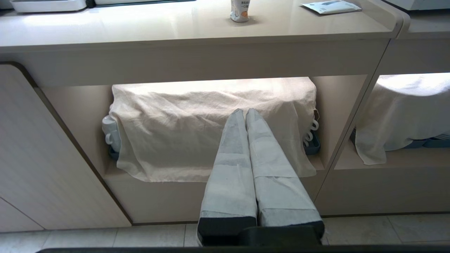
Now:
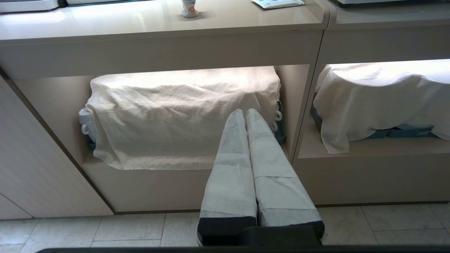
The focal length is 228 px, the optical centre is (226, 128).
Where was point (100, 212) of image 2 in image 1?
[117, 224]
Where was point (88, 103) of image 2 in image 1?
[112, 110]
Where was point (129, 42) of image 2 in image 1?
[178, 48]
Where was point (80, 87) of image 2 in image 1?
[103, 93]
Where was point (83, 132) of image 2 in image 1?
[107, 142]
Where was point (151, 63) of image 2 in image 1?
[198, 71]
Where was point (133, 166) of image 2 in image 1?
[159, 178]
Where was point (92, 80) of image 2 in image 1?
[114, 86]
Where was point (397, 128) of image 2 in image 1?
[434, 138]
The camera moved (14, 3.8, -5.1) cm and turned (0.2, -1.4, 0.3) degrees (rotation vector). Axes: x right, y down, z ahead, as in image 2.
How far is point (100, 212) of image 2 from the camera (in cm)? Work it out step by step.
Same point in image 1: (117, 224)
Lens distortion: small
Corrected for the turn = (117, 224) rotated by (-0.2, 1.4, -0.3) degrees = (124, 224)
Disparity in x = 124 - 100 = 24 px
Pixels from centre = 124 - 226 = -102 px
Depth = (focal length * move right - pixels from centre * move ahead) / disparity = (228 * 14 - (-102) * (-5.1)) / 24 = (3192 - 520.2) / 24 = 2671.8 / 24 = 111.3 cm
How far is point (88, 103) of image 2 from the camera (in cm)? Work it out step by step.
Same point in image 1: (112, 110)
Lens distortion: small
Corrected for the turn = (112, 110) rotated by (-0.2, 1.4, -0.3) degrees = (119, 112)
Disparity in x = 119 - 88 = 31 px
Pixels from centre = 119 - 226 = -107 px
Depth = (focal length * move right - pixels from centre * move ahead) / disparity = (228 * 14 - (-107) * (-5.1)) / 31 = (3192 - 545.7) / 31 = 2646.3 / 31 = 85.4 cm
